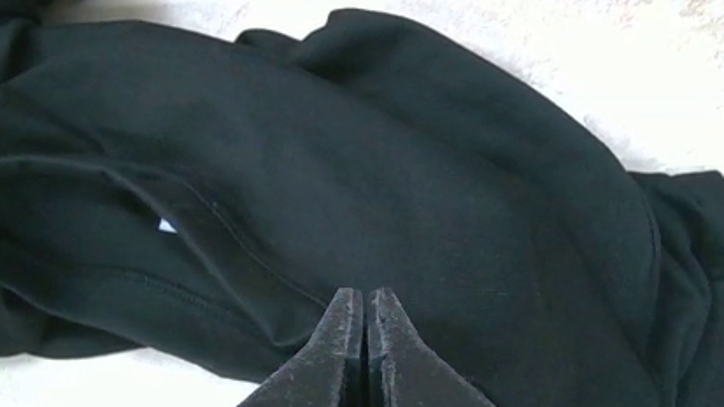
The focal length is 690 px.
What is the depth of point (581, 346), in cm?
22.4
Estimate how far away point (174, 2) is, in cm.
32.6
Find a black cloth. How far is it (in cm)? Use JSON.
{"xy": [18, 153], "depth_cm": 24.2}
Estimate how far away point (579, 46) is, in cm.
26.8
